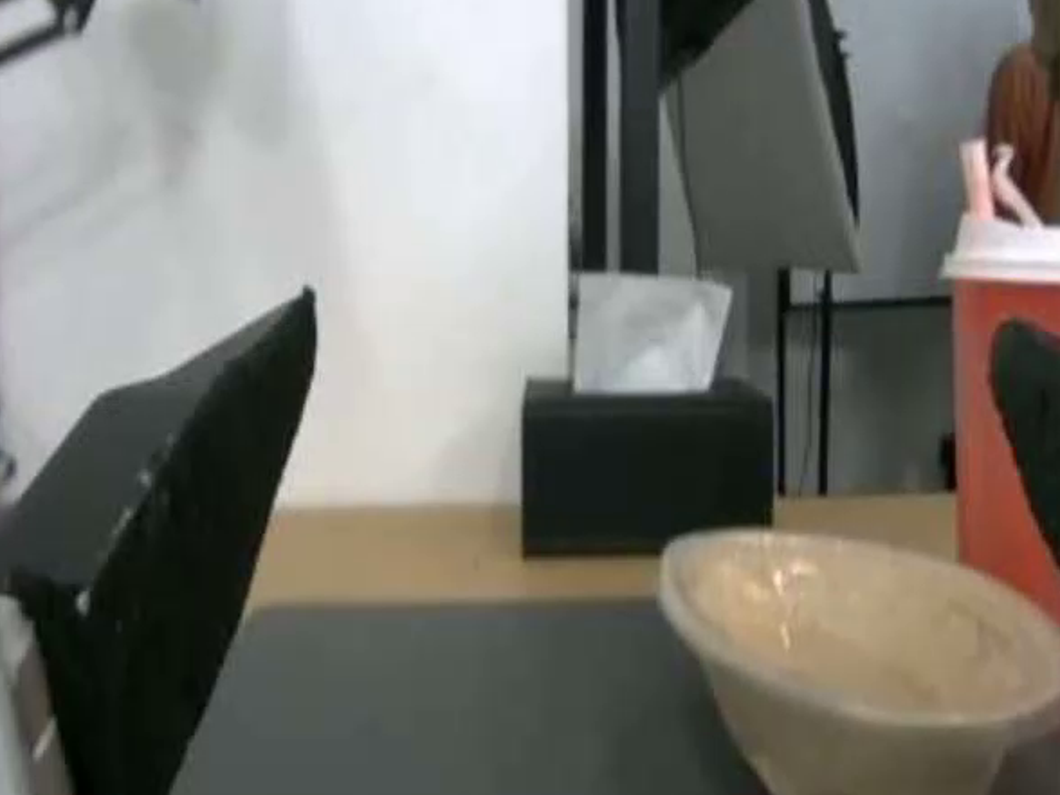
Between the white bowl near (887, 740) and the tissue box near (628, 475), what's the distance? roughly 38.7 cm
What is the distance between the camera and the tissue box near (628, 475)? roughly 67.1 cm
Set the gripper width for the white bowl: how wide is it? roughly 17.5 cm
how long is the tissue box near (628, 475) actually, not in the image roughly 19.2 cm
